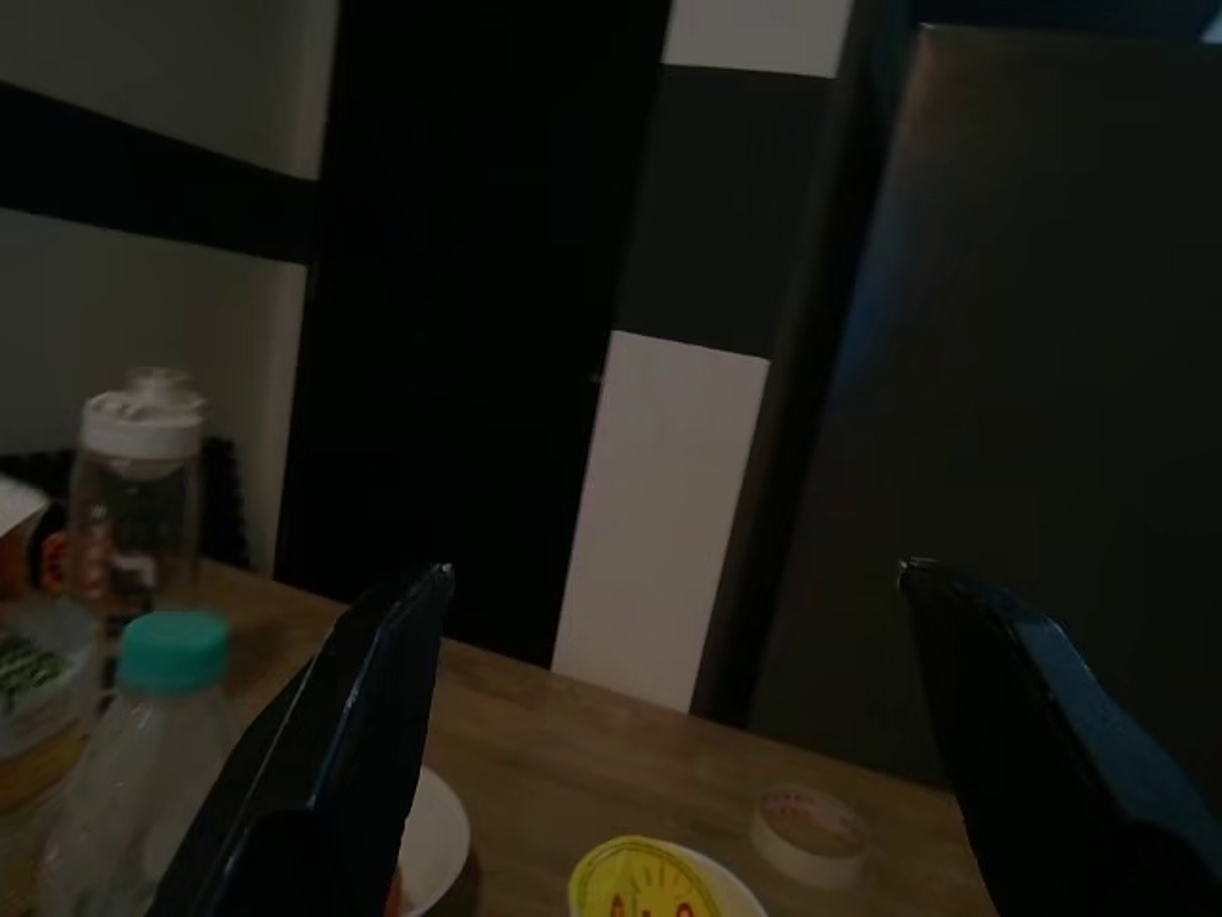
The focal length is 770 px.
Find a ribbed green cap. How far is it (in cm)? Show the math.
Pixel: (176, 650)
Opposite edges: (172, 612), (172, 694)
Size in pixels = 694 - 612 = 82 px
Real size: about 2.6 cm
Depth = focal length * real size / size in pixels = 770 * 2.6 / 82 = 24.4 cm
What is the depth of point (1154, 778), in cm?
6.5
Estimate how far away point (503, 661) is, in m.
0.722
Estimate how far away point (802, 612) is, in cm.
77.0
